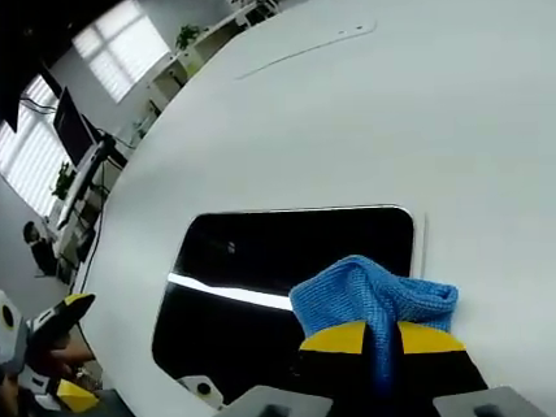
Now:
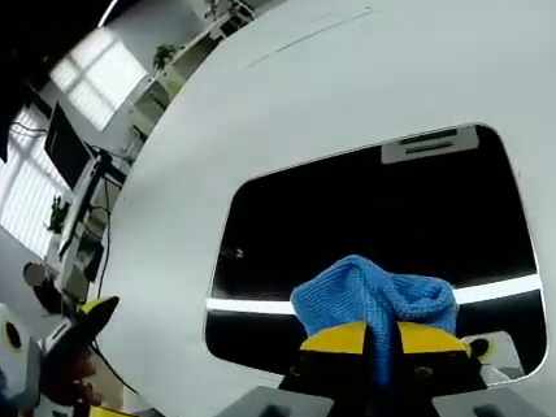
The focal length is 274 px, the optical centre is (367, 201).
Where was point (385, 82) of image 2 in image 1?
[339, 127]
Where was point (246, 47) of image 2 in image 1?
[250, 50]
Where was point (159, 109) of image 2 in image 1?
[175, 88]
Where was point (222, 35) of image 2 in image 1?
[247, 23]
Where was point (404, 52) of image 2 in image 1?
[372, 90]
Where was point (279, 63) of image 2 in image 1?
[267, 79]
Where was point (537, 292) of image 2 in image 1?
hidden
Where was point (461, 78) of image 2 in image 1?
[414, 134]
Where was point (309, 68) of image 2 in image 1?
[286, 92]
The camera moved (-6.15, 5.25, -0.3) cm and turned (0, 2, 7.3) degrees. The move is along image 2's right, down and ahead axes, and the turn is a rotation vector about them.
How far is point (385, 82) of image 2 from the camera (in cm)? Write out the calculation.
In image 1: (339, 127)
Lens distortion: too large to triangulate
Estimated depth ≈ 25.5 cm
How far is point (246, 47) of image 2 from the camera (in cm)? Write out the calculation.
In image 1: (250, 50)
Lens distortion: too large to triangulate
Estimated depth ≈ 61.3 cm
